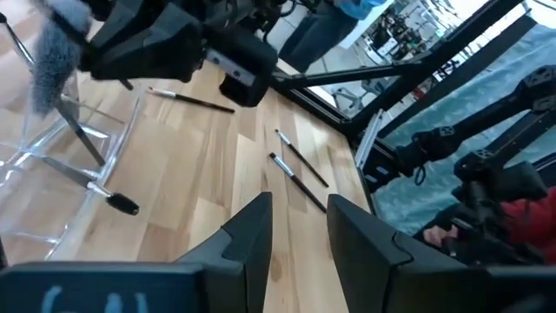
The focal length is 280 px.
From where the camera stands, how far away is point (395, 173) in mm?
831

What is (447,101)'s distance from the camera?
2.339m

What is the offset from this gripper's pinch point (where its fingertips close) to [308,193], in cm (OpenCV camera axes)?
(3.7, 3.7, 35.0)

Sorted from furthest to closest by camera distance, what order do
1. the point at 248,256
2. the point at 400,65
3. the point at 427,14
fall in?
the point at 427,14 > the point at 400,65 > the point at 248,256

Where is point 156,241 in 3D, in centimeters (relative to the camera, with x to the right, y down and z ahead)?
(-11.5, 7.6, 26.0)

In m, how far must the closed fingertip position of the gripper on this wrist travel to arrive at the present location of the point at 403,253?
0.050

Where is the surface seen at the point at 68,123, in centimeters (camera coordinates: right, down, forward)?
(-20.8, -3.5, 27.3)

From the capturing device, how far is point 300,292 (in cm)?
33.2

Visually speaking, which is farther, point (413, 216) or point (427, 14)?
point (427, 14)

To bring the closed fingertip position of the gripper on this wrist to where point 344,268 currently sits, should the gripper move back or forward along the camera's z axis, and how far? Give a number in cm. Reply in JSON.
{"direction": "back", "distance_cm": 2.3}

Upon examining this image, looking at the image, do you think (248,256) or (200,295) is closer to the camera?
(200,295)

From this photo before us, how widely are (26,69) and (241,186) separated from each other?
25.6 centimetres

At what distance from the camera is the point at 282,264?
340mm

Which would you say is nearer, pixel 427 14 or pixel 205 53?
pixel 205 53

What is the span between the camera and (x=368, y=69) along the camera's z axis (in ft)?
1.994

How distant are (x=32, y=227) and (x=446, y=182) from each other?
2.566m

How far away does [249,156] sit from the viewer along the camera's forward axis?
0.426 m

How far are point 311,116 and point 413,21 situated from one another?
14.679 ft

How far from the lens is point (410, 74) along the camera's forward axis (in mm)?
612

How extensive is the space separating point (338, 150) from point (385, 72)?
0.648 ft

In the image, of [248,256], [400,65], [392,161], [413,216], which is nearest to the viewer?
[248,256]

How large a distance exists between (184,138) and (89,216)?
0.150 m

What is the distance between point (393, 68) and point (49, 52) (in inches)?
23.67

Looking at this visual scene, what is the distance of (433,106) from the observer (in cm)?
240.8

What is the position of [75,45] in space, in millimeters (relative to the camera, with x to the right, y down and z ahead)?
(-118, -65, 160)

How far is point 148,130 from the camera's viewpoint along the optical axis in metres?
0.331

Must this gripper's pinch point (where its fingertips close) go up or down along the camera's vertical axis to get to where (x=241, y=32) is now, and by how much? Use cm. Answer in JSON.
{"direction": "up", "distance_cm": 11.8}
